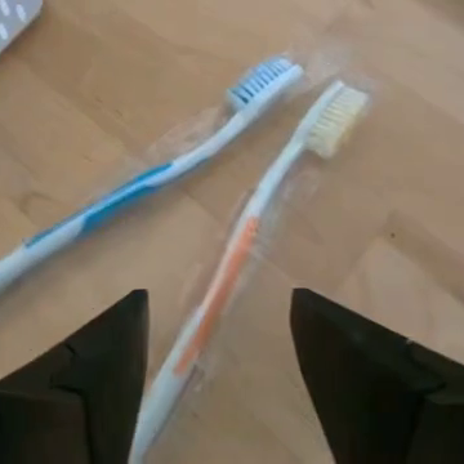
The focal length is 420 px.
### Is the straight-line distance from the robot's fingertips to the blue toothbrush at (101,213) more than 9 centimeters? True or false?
false

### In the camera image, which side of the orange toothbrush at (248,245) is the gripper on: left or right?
left

